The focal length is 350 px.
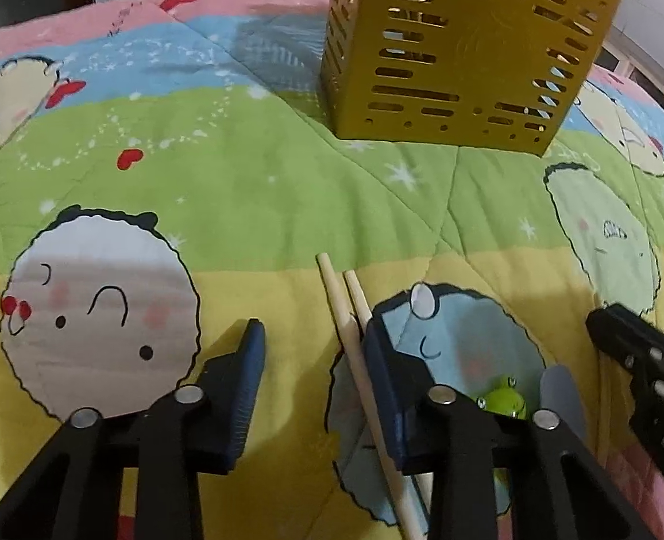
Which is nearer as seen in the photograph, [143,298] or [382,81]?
[143,298]

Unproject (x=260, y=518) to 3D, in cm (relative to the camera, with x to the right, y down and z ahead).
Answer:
(-2.2, 8.1, 9.3)

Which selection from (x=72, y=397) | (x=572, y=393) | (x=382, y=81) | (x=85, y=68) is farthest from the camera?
(x=85, y=68)

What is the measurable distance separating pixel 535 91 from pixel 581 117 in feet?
0.48

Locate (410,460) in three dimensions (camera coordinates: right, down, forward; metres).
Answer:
(0.017, 0.040, 0.065)

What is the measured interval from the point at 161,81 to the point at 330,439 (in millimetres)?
214

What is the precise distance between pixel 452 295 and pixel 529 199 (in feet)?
0.28

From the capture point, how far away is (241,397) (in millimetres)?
79

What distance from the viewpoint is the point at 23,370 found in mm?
96

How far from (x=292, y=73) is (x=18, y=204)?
0.18m

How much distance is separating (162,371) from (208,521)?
0.180ft

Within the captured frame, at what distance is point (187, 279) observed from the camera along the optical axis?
0.13m

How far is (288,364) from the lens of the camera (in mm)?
120

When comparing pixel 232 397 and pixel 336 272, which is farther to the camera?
pixel 336 272

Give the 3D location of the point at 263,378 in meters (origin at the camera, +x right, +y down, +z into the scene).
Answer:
(-0.023, 0.037, 0.116)

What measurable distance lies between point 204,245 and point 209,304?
26 millimetres

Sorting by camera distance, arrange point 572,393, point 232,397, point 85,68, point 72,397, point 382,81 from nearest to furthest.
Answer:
point 232,397, point 72,397, point 572,393, point 382,81, point 85,68

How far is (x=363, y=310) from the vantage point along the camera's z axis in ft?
0.43

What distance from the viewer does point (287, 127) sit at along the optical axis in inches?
6.84

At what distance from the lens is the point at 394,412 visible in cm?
7.6

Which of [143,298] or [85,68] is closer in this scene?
[143,298]

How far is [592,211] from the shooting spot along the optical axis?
0.598ft

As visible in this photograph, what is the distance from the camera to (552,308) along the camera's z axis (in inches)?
5.67
